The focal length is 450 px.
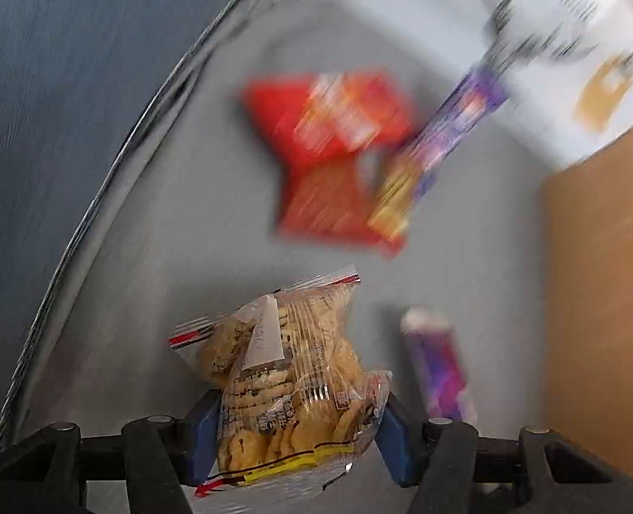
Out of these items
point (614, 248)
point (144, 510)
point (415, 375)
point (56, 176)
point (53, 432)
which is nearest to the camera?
point (144, 510)

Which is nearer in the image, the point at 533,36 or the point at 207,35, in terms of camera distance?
the point at 207,35

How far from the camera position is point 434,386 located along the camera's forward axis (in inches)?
8.56

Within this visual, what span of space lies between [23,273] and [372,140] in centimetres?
21.5

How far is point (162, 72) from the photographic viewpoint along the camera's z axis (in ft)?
0.555

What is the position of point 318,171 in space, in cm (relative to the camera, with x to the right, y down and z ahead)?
(0.1, -4.7, 24.1)

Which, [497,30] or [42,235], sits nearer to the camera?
[42,235]

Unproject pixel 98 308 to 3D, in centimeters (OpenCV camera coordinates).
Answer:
(-8.8, 2.0, 16.4)

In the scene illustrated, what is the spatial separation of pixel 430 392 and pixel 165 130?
0.190 m

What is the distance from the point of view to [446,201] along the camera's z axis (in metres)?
0.299

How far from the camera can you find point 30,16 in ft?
0.223

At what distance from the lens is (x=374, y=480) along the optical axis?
7.49 inches

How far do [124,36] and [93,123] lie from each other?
0.028 m

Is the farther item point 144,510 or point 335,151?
point 335,151

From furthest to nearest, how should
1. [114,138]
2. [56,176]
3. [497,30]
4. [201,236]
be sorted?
[497,30]
[201,236]
[114,138]
[56,176]

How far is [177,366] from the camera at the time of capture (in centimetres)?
17.2

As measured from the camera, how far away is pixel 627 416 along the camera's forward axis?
0.710 feet

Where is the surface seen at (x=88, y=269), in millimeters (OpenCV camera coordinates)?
(-93, 4, 166)

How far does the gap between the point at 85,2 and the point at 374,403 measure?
0.451 feet

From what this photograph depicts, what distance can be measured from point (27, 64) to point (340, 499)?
0.197 metres

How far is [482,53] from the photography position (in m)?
0.441

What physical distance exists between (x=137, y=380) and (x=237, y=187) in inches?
4.25

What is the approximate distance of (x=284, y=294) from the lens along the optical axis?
154 millimetres
